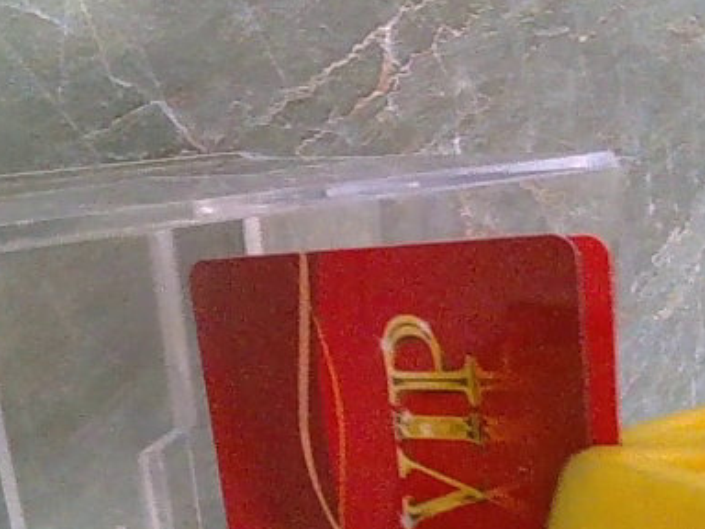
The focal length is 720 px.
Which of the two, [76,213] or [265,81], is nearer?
[76,213]

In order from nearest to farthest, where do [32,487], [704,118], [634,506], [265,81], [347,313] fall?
[634,506], [347,313], [32,487], [265,81], [704,118]

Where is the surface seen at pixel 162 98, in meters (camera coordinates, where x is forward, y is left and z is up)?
(0.127, 0.033, 0.028)

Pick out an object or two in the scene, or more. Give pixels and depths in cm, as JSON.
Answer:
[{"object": "red VIP card", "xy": [401, 399], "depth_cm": 9.4}]

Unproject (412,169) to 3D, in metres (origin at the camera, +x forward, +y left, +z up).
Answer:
(0.168, -0.014, 0.022)

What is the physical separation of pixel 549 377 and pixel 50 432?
8.2 centimetres

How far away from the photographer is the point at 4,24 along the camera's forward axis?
11.0 cm

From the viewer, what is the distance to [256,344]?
4.10 inches

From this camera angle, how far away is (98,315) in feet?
0.401

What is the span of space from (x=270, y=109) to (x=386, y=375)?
0.221 feet

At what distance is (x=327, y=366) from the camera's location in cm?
9.8

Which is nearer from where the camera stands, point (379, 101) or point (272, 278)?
point (272, 278)

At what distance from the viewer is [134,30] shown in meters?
0.123

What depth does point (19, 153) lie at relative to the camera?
0.369 ft

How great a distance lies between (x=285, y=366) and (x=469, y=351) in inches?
1.08

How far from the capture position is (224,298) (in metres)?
0.107

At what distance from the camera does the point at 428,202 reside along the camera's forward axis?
172 mm
